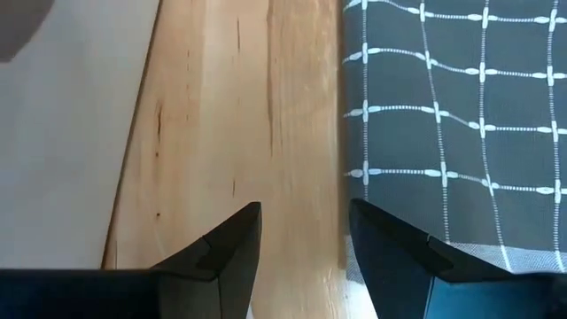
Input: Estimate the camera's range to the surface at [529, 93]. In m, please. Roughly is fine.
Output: Somewhere near 0.15 m.
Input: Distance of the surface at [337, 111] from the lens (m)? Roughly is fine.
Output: Its depth is about 0.16 m.
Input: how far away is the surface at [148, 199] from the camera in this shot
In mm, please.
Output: About 158 mm from the camera.
